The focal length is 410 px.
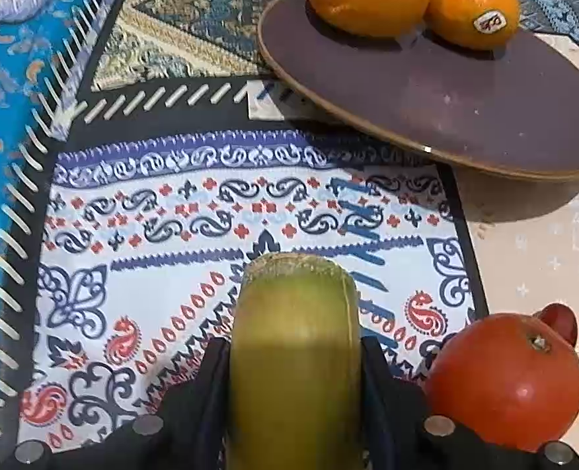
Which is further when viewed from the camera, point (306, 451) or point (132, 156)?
point (132, 156)

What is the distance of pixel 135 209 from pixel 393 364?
109mm

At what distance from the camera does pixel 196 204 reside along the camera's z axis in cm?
14.9

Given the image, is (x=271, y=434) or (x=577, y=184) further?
(x=577, y=184)

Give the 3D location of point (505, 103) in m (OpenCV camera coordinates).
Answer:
(0.115, -0.071, 0.187)

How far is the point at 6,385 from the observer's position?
0.336ft

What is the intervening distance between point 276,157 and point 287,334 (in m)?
0.08

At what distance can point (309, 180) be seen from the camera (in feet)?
0.52

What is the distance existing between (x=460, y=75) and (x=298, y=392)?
0.19m

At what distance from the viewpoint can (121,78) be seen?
181 millimetres

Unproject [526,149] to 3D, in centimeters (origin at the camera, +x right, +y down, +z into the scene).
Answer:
(10.9, -4.0, 16.1)

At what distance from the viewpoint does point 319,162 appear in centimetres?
16.2

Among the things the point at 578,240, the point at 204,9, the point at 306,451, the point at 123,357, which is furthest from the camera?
the point at 204,9

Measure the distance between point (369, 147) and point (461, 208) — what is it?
0.05m

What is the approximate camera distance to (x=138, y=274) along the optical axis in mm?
138

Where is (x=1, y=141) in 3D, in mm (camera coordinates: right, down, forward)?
(-123, -41, 138)

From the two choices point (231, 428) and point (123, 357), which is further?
point (123, 357)

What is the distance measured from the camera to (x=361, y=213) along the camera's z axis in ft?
0.50

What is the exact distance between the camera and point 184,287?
0.14m

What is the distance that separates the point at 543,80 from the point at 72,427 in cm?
28.8

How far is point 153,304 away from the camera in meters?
0.13

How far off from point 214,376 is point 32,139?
0.13 m

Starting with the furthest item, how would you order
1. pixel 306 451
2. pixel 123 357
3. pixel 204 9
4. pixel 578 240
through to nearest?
pixel 204 9
pixel 578 240
pixel 123 357
pixel 306 451
